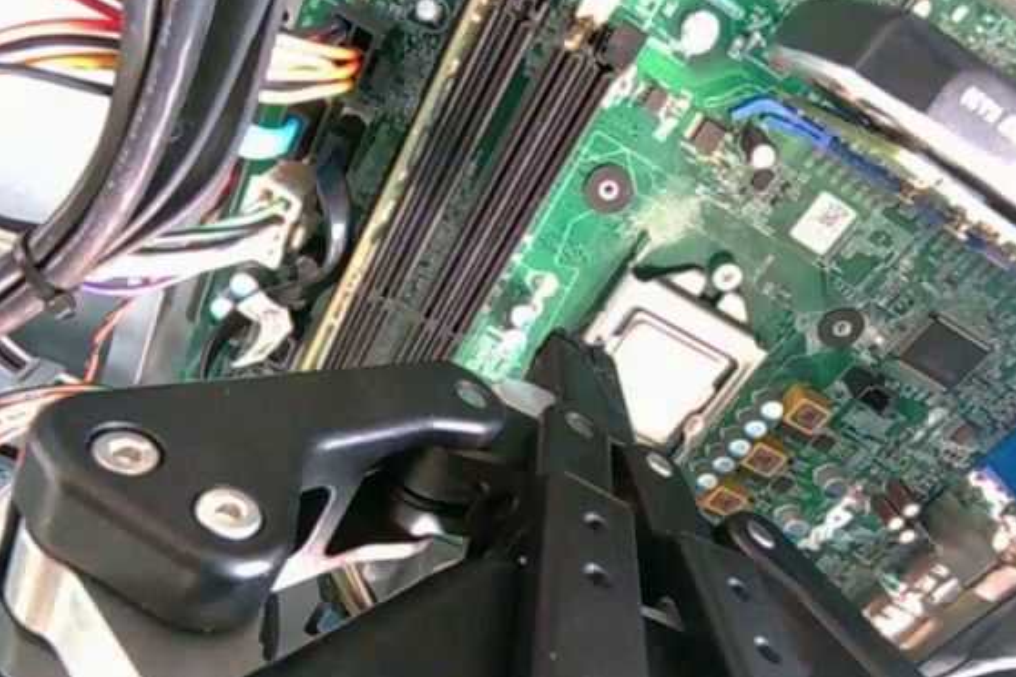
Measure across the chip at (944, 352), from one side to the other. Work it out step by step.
Physical size ≈ 1.5 cm
Edge pixels: (927, 379), (959, 330)
Size in the image = √((959 − 927)² + (379 − 330)²) = 59 px
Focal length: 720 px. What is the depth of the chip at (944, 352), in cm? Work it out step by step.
Depth = focal length × physical size / size in the image = 720 × 1.5 / 59 = 18.3 cm
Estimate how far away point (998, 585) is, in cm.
19.9
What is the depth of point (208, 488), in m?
0.073
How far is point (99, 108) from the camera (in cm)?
18.3
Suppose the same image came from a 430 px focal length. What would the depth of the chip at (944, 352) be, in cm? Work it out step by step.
Depth = focal length × physical size / size in the image = 430 × 1.5 / 59 = 10.9 cm
